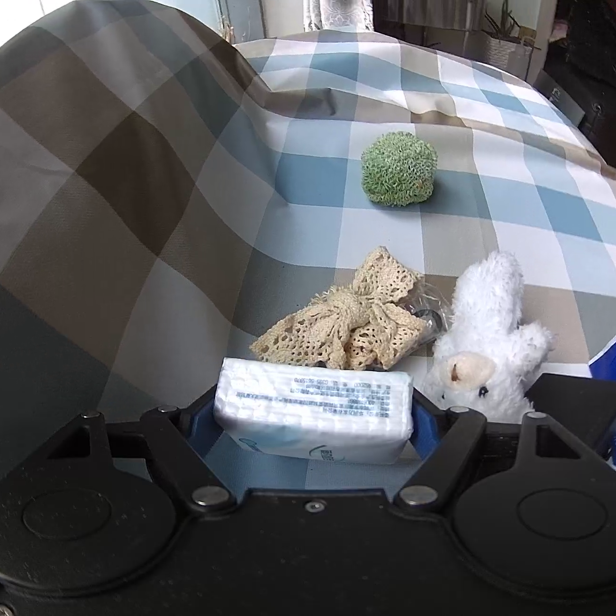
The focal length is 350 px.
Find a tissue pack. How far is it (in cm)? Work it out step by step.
Pixel: (298, 411)
Opposite edges: (214, 404), (412, 420)
Apparent size = √((412 - 214)² + (420 - 404)²) = 199 px
Physical size ≈ 6.7 cm
Depth = focal length × physical size / apparent size = 350 × 6.7 / 199 = 11.8 cm
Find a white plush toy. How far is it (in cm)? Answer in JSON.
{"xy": [484, 360], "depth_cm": 14.3}
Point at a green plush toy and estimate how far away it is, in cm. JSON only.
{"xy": [401, 163], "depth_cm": 23.2}
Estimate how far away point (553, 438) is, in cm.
7.7
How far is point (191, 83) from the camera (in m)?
0.204
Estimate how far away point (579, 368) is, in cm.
18.4
